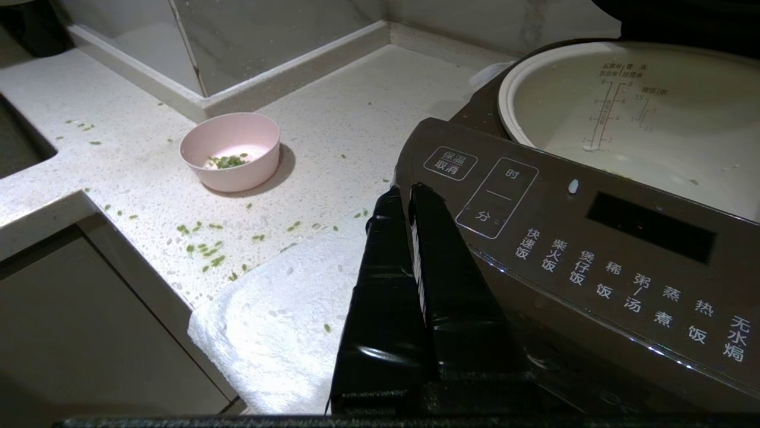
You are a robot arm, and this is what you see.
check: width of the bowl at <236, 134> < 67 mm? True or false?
false

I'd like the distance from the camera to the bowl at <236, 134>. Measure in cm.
50.6 cm

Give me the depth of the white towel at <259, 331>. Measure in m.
0.326 m

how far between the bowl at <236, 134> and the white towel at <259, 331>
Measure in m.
0.288 m

